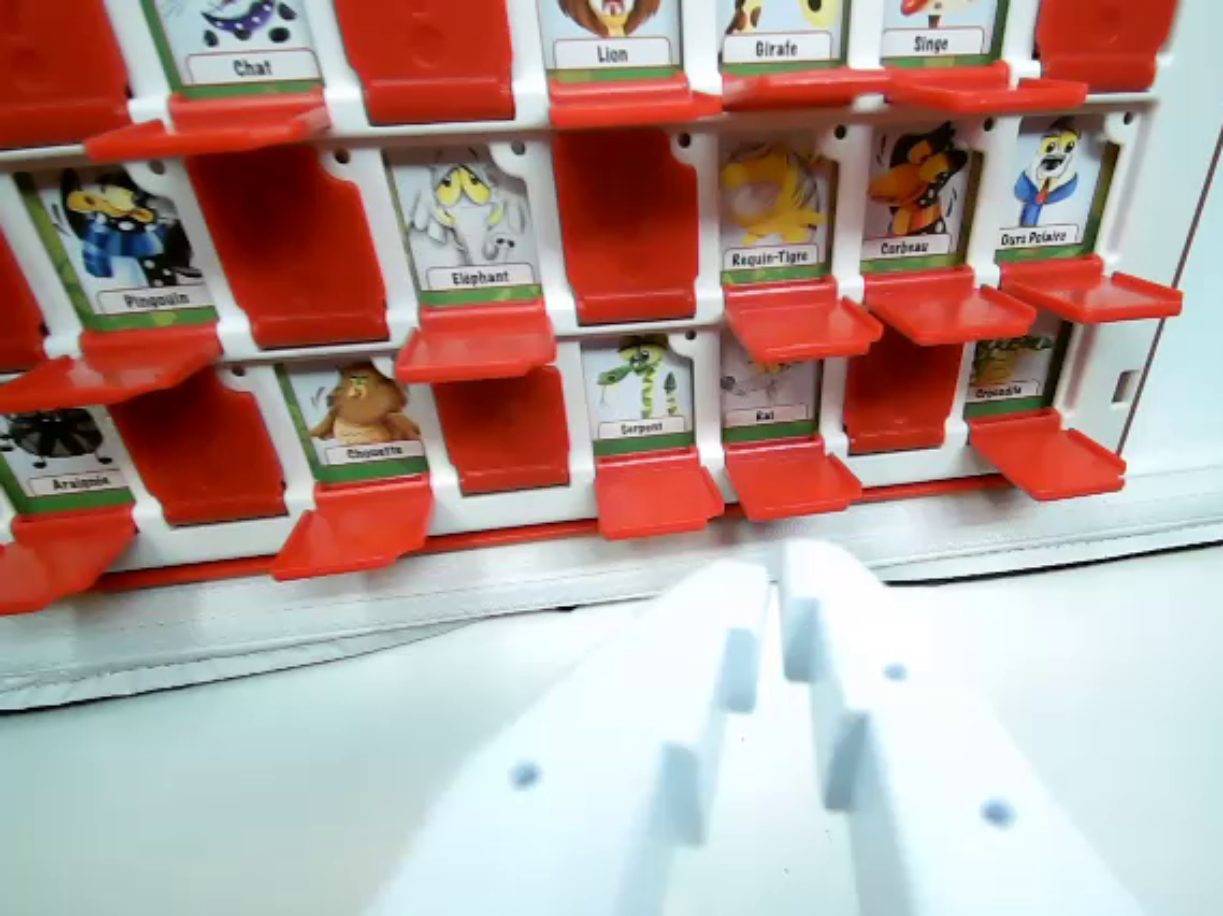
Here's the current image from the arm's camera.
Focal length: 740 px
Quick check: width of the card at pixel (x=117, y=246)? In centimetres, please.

approximately 2.6 centimetres

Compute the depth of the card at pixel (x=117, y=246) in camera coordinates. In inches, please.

approximately 5.6 inches

